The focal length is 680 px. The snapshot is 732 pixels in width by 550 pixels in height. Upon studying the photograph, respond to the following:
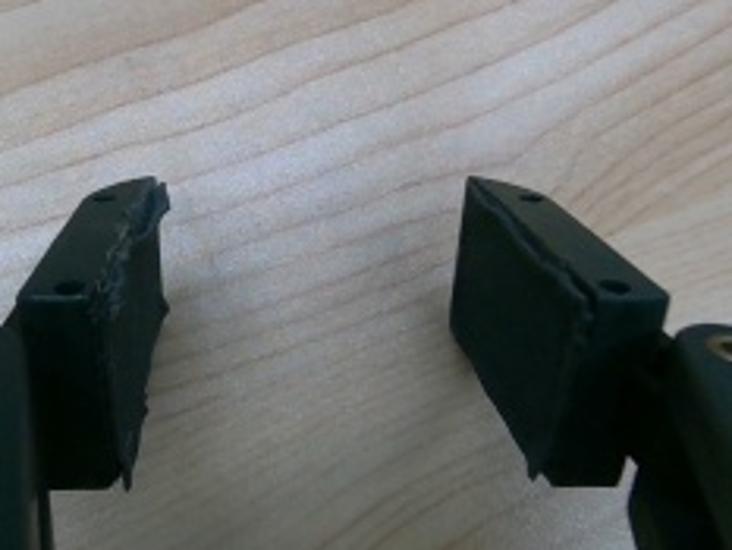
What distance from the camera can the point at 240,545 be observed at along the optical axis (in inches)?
3.75

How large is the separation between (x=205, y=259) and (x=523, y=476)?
0.059 m

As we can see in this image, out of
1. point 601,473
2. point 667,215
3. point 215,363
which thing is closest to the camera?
point 601,473

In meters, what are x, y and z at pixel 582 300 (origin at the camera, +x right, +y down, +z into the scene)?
(0.022, 0.003, 0.074)

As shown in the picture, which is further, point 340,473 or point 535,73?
point 535,73

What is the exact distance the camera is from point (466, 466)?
0.104m

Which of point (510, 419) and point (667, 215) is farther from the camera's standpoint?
point (667, 215)

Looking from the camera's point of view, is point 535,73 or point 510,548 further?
point 535,73

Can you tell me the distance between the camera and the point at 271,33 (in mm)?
129

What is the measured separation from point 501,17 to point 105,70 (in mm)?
78

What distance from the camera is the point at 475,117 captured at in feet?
0.420

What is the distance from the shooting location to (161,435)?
0.324 ft

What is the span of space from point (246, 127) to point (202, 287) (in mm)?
32

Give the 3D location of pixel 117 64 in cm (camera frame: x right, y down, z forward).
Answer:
(-4.7, -4.0, 12.2)

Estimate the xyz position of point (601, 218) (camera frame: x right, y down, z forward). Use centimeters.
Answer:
(4.0, -1.0, 12.4)

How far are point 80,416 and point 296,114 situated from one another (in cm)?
7.1

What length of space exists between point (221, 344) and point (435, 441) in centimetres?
3.5

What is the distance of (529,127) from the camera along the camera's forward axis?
0.423ft

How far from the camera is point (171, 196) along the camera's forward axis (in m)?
0.113

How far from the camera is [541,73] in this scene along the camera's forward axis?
0.439 ft

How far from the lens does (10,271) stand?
0.104 m

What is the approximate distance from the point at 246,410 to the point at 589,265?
0.053m

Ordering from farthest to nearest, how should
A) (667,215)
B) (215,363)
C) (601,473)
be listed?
(667,215)
(215,363)
(601,473)
